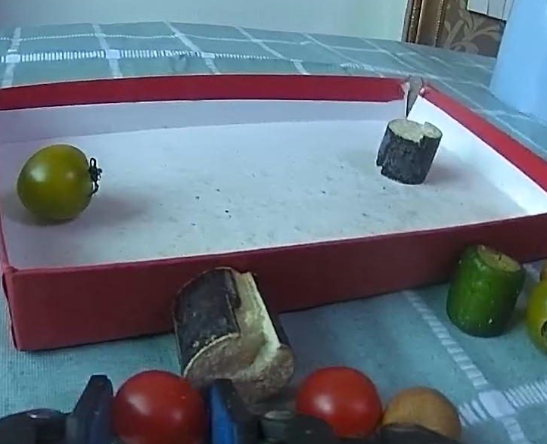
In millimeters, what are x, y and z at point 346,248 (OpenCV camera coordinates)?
(27, 9, 205)

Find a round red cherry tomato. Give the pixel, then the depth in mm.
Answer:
(159, 415), 133 mm

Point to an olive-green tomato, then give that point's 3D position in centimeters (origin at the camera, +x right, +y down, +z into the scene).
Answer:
(54, 184), at (-9.1, -1.7, 22.4)

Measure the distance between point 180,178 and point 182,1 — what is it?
3.075 ft

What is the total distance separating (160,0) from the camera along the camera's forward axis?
1.10 meters

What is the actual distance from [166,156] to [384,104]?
0.637 ft

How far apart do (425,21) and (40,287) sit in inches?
42.31

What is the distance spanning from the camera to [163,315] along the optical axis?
0.19 metres

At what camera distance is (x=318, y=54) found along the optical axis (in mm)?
614

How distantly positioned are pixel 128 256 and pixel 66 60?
303 mm

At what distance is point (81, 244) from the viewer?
0.743 feet

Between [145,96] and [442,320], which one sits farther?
[145,96]

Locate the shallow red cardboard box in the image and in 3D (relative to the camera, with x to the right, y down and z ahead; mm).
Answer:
[104, 298], at (-53, 24, 170)

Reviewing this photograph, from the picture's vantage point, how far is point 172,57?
50.3cm

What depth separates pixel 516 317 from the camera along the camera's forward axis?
0.24 metres

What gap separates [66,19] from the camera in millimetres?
1089

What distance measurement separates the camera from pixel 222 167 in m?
0.31

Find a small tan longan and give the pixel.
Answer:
(421, 415)

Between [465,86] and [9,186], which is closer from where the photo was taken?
[9,186]

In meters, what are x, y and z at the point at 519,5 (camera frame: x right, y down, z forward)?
(0.294, -0.248, 0.577)

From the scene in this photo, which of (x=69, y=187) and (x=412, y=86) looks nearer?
(x=69, y=187)
